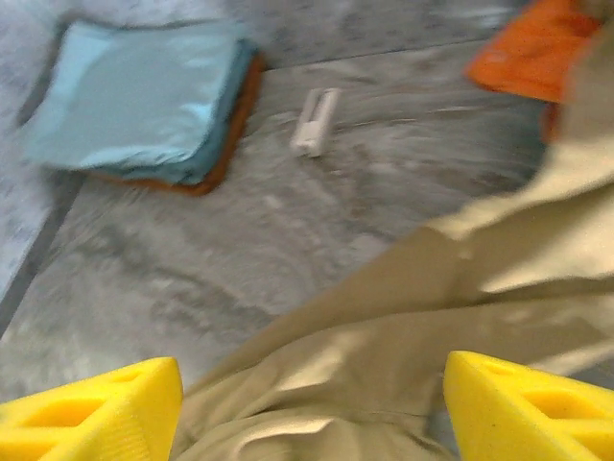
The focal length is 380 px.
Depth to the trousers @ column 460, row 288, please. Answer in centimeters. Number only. 35.2
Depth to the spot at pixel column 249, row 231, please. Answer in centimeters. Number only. 50.5
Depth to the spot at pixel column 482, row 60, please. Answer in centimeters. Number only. 35.3
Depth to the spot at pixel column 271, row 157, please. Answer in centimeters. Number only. 54.8
